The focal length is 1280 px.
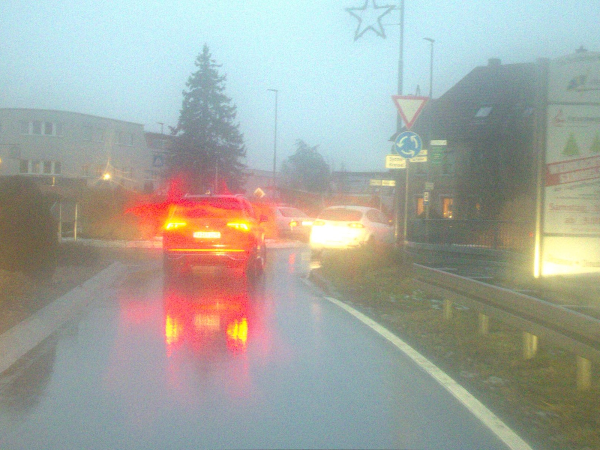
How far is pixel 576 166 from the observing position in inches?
502

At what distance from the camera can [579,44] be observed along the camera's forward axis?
12.7 metres

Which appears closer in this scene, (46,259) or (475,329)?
(475,329)

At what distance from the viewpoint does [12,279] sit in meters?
16.8

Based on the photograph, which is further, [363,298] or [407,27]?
[407,27]

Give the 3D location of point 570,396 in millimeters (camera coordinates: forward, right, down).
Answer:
(10055, 2121, 1339)

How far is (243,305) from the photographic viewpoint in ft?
79.9

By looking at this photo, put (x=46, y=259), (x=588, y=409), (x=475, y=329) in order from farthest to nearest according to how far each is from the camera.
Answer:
(x=46, y=259), (x=475, y=329), (x=588, y=409)

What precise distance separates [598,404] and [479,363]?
2.40 metres

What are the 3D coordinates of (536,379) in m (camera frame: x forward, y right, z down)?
(11.11, 2.04, 1.33)

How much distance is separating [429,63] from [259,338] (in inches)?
288

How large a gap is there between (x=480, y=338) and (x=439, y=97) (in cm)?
1374

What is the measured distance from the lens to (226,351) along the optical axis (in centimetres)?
2439

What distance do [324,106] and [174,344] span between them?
6.52 m

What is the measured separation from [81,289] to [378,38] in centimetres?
1006

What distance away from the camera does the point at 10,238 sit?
63.6ft

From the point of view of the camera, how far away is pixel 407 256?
2766cm

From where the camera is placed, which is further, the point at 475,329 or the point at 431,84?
the point at 431,84

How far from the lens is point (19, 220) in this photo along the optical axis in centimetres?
1944

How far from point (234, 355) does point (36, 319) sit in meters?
9.73

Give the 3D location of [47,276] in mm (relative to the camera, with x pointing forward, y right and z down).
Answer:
(19728, -3877, 785)

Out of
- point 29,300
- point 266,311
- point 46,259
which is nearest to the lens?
point 29,300

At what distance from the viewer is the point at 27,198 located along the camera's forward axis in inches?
771
